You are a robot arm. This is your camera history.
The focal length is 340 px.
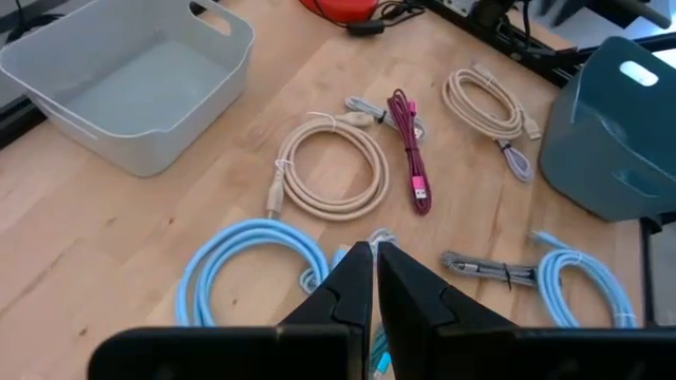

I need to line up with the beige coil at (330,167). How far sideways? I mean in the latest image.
2.4 centimeters to the left
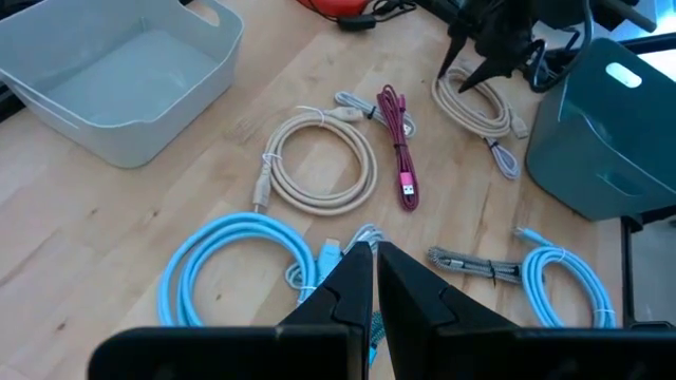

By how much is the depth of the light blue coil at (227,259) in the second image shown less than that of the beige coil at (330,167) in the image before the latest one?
8.5 centimeters
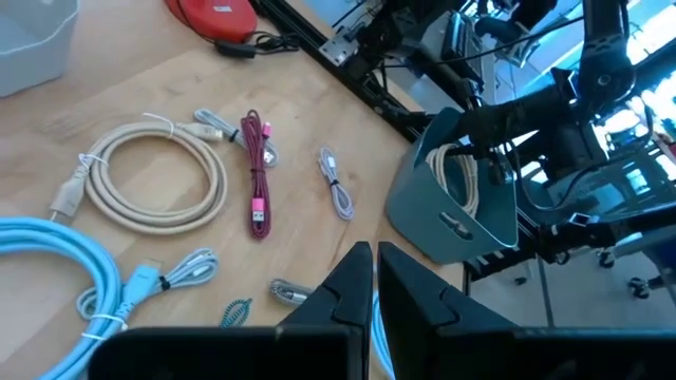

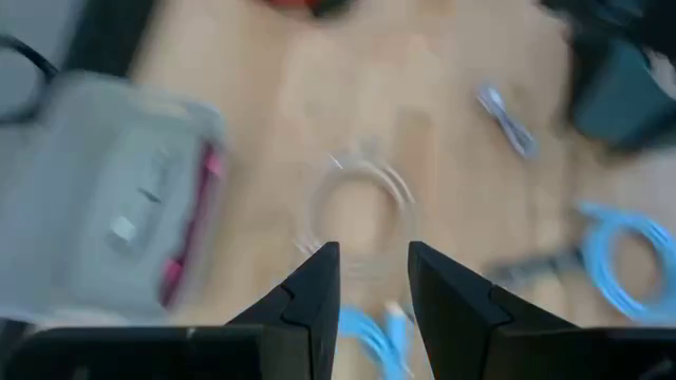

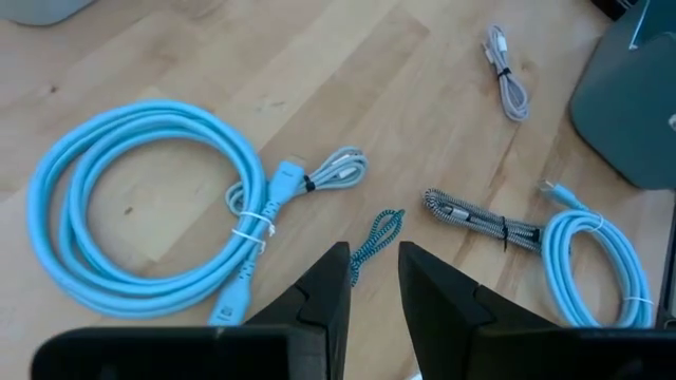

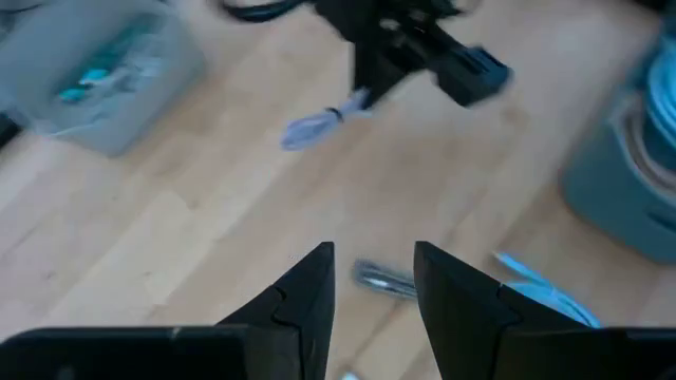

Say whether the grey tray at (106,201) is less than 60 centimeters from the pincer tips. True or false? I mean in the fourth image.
True
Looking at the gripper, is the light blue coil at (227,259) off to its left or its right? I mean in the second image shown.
Left
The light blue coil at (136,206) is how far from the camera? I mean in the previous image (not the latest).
23.3 centimeters
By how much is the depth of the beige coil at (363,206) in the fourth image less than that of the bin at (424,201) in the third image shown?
10.6 centimeters
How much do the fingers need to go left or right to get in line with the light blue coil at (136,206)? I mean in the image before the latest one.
15.1 centimeters to the left
